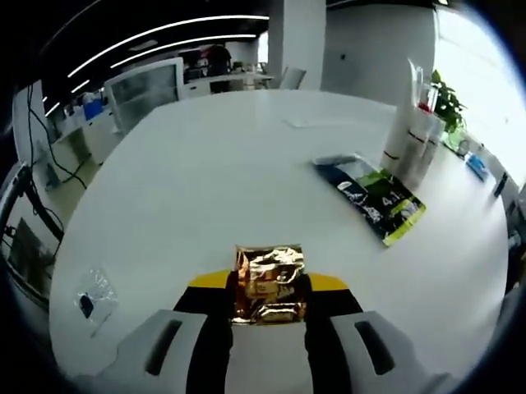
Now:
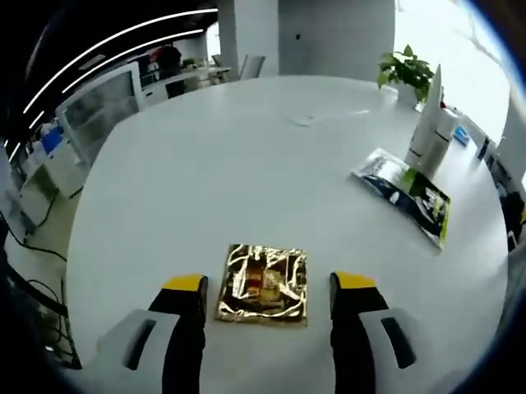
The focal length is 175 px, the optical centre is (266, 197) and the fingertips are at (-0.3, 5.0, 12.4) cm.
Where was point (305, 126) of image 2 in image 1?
[297, 128]
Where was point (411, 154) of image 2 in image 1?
[386, 157]
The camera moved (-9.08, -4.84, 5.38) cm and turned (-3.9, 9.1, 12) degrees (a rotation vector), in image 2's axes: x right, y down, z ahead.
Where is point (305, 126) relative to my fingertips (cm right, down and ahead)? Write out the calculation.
Match in image 1: (297, 128)
Lens distortion: small
With the camera's turn undone = (297, 128) rotated by (3.9, -9.1, -12) degrees = (253, 112)
Parallax in x = 253 − 305 = -52 px
Pixels from centre = 253 − 266 = -13 px
Depth = (focal length × move right − pixels from centre × move ahead) / parallax = (175 × (-9.08) − (-13) × 5.38) / (-52) = (-1589 − (-69.94)) / (-52) = -1519.06 / (-52) = 29.2 cm
Right of the camera ≈ 7.1 cm
Down from the camera ≈ -12.7 cm
Offset = (right, down, depth) − fingertips = (7.1, -12.7, 29.2) − (-0.3, 5.0, 12.4) = (7.4, -17.7, 16.8) cm
If I closed now, would that point be between the fingertips? no
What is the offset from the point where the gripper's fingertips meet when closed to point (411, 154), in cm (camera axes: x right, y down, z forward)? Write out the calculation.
Match in image 1: (386, 157)
Lens distortion: too large to triangulate
Estimated depth ≈ 18.9 cm
Right of the camera ≈ 21.8 cm
Down from the camera ≈ -6.4 cm
Offset = (right, down, depth) − fingertips = (21.8, -6.4, 18.9) − (-0.3, 5.0, 12.4) = (22.1, -11.4, 6.5) cm
If I closed now, would that point be between the fingertips? no
